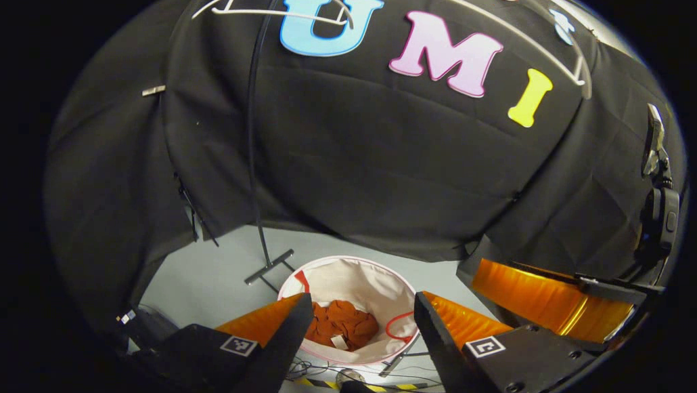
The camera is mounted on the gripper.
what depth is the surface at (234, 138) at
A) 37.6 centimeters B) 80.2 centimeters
B
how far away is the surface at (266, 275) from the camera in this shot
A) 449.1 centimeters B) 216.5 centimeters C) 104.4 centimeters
C
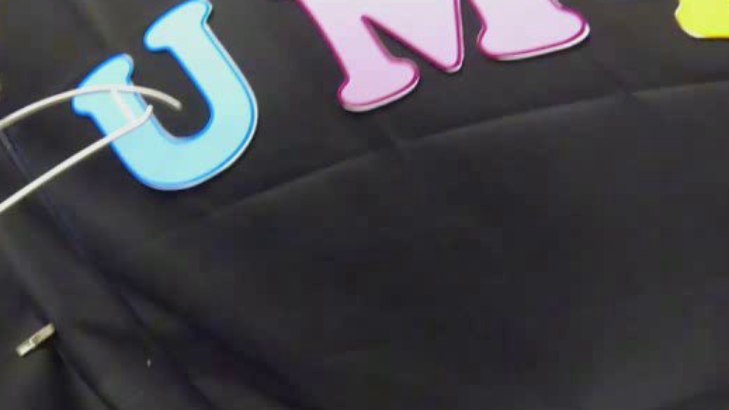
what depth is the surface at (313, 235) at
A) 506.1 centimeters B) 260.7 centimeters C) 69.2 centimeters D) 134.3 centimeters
C
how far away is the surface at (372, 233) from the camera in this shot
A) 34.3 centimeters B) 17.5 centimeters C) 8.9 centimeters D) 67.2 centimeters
D
